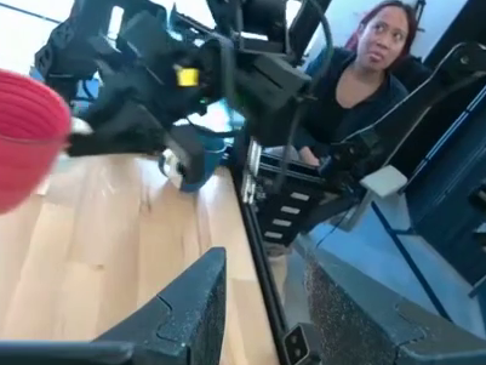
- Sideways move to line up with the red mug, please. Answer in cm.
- 19.9cm left
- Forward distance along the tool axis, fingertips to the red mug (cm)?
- 23.8cm
